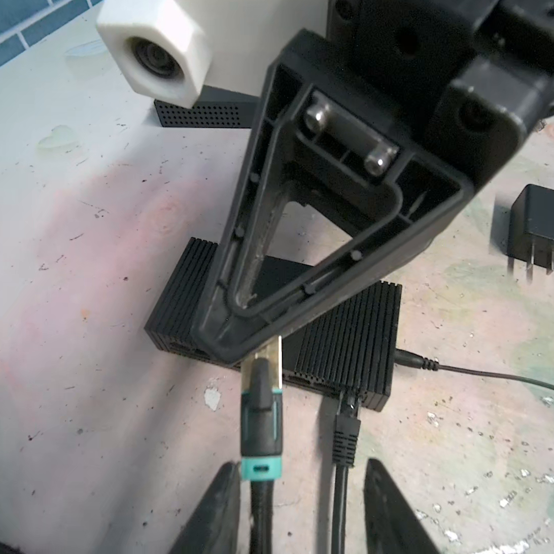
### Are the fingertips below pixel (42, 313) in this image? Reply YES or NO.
YES

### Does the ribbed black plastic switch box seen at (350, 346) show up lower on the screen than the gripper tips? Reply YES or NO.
NO

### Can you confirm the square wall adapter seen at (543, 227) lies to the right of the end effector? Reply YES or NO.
YES

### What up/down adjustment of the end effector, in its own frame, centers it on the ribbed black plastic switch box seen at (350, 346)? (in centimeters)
down: 2.8

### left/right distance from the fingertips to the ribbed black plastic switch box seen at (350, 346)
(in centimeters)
right: 3.1

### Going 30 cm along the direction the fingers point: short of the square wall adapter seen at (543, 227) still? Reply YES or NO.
NO

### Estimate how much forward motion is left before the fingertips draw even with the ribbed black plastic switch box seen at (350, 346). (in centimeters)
8.9

